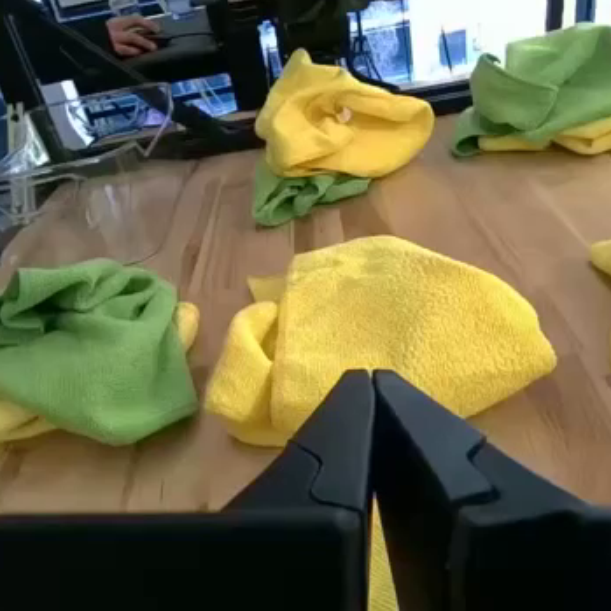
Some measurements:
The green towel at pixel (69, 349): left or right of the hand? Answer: Left!
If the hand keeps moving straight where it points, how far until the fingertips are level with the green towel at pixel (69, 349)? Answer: About 21.1 cm.
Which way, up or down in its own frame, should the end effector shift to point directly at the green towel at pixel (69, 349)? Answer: Down.
